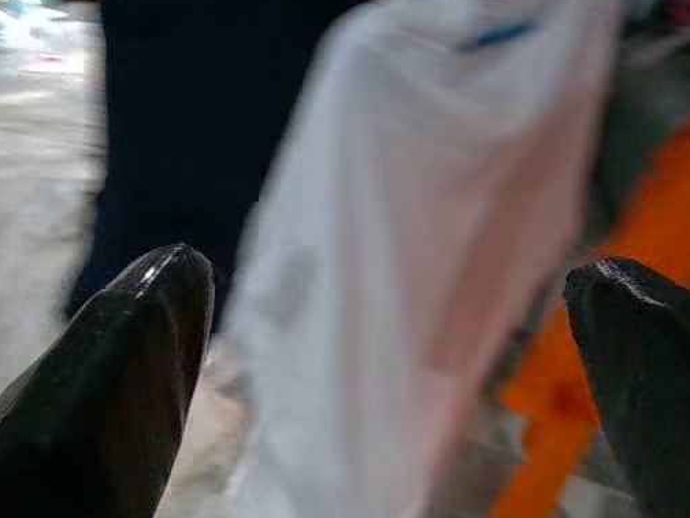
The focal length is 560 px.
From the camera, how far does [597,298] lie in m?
0.091

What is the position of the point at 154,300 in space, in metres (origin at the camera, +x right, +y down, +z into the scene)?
(-0.026, 0.006, 0.077)

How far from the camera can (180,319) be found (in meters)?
0.084

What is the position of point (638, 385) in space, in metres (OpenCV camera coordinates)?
(0.042, 0.018, 0.079)

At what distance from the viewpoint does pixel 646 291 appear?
0.263ft

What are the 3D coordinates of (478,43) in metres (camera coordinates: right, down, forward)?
(0.084, -0.135, 0.352)

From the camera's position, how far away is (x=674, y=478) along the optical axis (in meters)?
0.072

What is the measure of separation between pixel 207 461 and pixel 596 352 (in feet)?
2.855

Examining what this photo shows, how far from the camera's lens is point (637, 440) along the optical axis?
0.263ft

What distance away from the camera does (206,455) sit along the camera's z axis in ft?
2.866

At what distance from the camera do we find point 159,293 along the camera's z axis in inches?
3.10

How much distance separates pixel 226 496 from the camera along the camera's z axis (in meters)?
0.833

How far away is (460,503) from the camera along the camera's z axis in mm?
867
